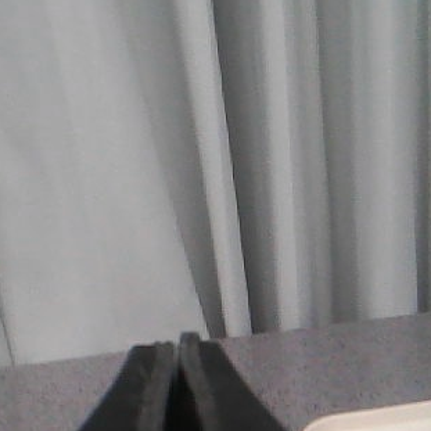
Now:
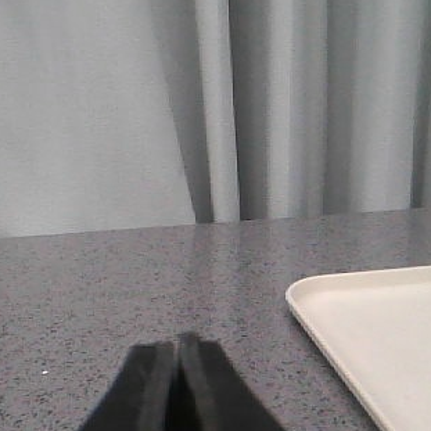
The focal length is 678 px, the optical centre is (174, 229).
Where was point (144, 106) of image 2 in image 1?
[154, 231]
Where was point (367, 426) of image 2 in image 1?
out of view
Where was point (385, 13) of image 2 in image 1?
[379, 131]
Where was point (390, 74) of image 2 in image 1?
[387, 187]
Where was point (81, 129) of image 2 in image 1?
[94, 256]
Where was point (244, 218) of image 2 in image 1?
[255, 327]
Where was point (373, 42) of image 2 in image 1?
[369, 157]
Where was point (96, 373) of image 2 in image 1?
out of view
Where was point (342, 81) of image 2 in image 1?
[342, 192]
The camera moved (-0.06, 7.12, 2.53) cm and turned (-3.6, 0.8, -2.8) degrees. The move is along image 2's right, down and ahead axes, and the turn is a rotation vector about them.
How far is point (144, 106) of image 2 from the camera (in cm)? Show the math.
In image 1: (154, 231)
Lens distortion: small
With the camera's turn undone = (154, 231) rotated by (3.6, -0.8, 2.8) degrees = (145, 187)
Disparity in y = 187 − 106 = 81 px
Pixels from centre = 187 − 229 = -42 px
Depth = (focal length × move down − pixels from centre × move ahead) ÷ disparity = (678 × 7.12 − (-42) × 2.53) ÷ 81 = (4827.36 − (-106.26)) ÷ 81 = 4933.62 ÷ 81 = 60.9 cm
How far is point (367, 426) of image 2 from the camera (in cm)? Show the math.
In image 1: out of view, so can't triangulate
Depth ≈ 30.4 cm
